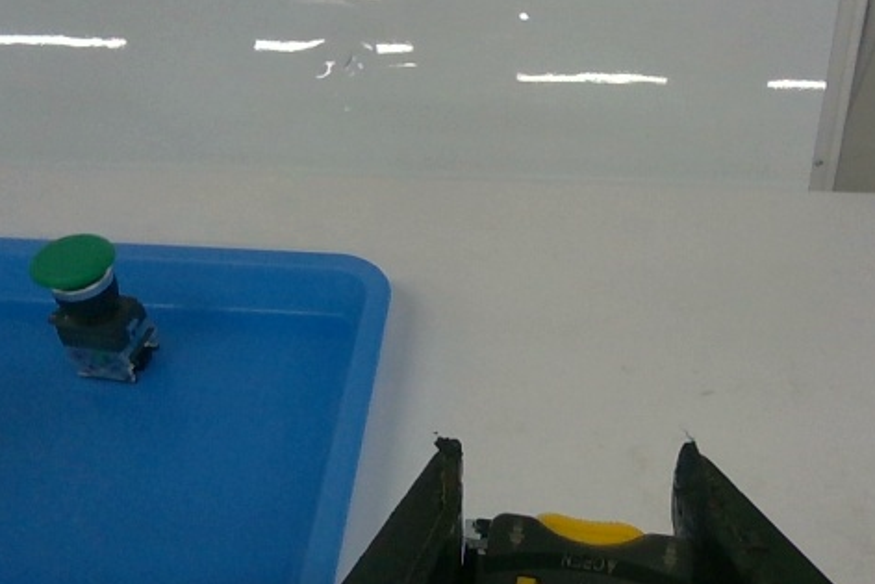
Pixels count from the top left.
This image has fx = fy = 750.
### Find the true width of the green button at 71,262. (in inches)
approx. 1.5 in

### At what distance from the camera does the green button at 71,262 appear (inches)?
approx. 14.0 in

